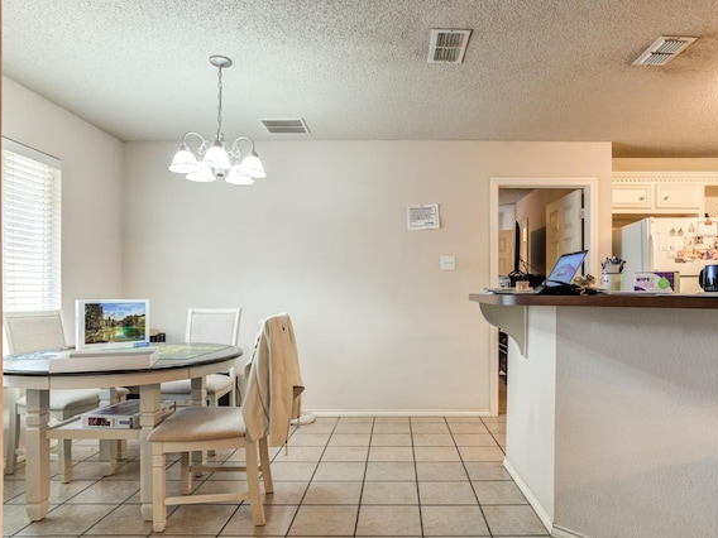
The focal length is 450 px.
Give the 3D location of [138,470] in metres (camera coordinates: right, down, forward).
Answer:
(-1.30, 1.19, 2.66)

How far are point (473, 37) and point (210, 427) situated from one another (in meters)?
2.24

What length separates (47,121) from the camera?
3.07 meters

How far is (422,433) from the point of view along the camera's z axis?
329cm

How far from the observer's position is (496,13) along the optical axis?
199 cm

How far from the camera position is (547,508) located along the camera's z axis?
1.94 meters

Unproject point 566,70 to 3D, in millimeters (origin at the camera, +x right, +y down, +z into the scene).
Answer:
(1176, -1124, 2494)

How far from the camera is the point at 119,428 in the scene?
214 centimetres

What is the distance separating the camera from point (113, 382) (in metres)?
1.96

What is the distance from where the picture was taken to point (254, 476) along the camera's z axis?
6.64 feet

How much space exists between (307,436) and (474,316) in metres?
1.66

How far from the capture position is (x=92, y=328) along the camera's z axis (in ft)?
7.29

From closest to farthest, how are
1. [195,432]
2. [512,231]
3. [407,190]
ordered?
[195,432]
[407,190]
[512,231]

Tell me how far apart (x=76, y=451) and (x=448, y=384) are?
2743 millimetres

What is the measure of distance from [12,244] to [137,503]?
5.82 feet

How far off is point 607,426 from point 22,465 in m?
3.19

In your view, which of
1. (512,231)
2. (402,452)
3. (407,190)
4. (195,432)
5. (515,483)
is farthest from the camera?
(512,231)

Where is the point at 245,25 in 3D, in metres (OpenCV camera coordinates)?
(-0.54, -1.15, 2.13)

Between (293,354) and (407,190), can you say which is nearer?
(293,354)

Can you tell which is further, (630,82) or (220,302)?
(220,302)

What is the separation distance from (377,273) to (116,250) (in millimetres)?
2224

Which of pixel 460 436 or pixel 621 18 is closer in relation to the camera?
pixel 621 18

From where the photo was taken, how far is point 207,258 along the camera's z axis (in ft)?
12.7
